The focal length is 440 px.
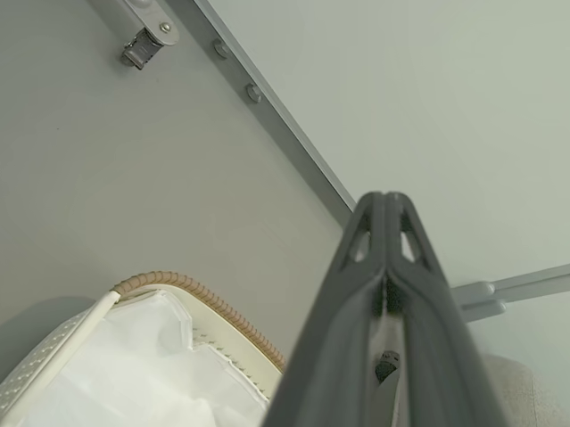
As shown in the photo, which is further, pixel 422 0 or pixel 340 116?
pixel 340 116

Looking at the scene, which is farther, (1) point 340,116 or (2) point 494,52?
(1) point 340,116

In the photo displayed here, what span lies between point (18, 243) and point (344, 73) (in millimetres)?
531

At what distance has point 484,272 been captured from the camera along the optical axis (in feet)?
2.955

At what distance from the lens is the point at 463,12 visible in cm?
61.9

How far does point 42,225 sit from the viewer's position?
55.4cm

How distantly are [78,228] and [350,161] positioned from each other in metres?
0.485

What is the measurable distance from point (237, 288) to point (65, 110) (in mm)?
346

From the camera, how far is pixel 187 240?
0.690m

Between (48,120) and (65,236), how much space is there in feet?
0.502

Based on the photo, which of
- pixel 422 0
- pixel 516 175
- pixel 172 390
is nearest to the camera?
pixel 172 390

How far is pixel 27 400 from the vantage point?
0.337 metres

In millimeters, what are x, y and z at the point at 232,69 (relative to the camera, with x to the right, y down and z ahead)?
(-101, -288, 898)

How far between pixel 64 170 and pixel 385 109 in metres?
0.499

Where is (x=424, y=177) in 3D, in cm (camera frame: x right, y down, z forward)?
(27.2, -7.1, 81.4)

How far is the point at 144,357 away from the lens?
20.02 inches

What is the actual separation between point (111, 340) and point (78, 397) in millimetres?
57

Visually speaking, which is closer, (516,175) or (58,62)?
(58,62)

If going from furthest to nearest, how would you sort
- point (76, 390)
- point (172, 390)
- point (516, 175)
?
point (516, 175)
point (172, 390)
point (76, 390)

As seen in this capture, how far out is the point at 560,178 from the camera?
71.1 cm

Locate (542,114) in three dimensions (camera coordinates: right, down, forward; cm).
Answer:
(43.2, -16.9, 65.9)

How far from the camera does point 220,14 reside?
2.544ft

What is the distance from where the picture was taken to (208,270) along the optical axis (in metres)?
0.696
